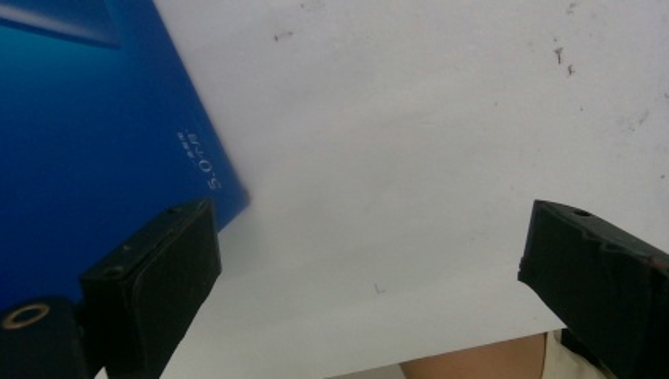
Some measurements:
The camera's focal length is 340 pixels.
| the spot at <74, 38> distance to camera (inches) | 4.9 |
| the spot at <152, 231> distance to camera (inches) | 3.1 |
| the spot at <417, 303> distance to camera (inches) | 8.9 |
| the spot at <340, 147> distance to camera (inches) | 7.9 |
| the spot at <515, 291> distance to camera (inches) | 8.5 |
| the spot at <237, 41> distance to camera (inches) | 7.4 |
